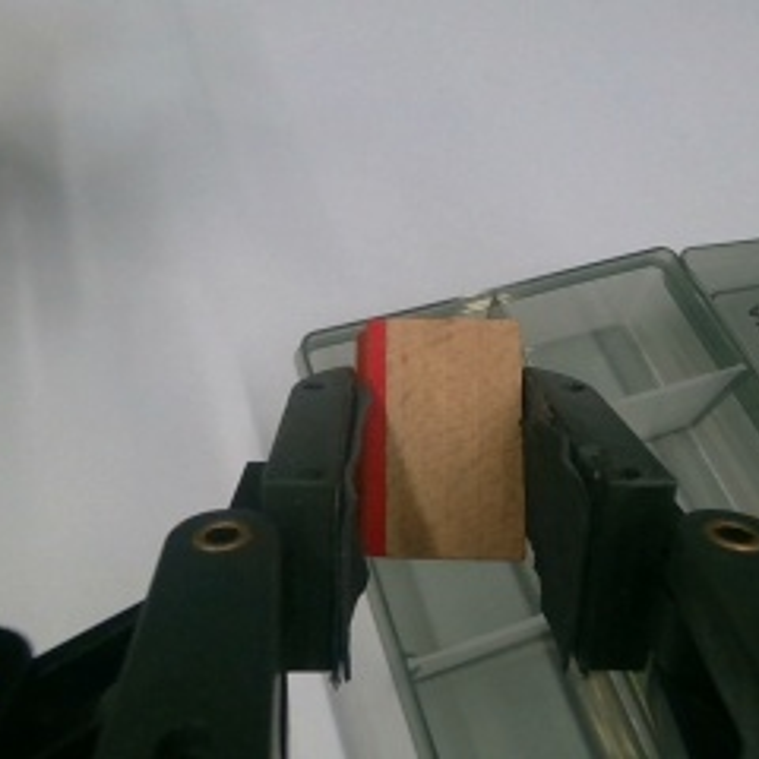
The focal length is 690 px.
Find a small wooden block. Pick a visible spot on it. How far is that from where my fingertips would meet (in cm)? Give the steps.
Where the fingertips would meet: pixel (432, 432), depth ≈ 11.2 cm
Small wooden block: pixel (444, 438), depth ≈ 8.7 cm
Forward = object depth − fingertip depth = 8.7 − 11.2 = -2.5 cm
Right of the fingertips ≈ -0.1 cm
Down from the fingertips ≈ -0.1 cm
Straight-line distance = √(forward² + right² + down²) = √((-2.5)² + (-0.1)² + (-0.1)²) = 2.5 cm
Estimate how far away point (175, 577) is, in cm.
6.2
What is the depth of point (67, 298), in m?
0.260
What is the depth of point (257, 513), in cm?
7.2
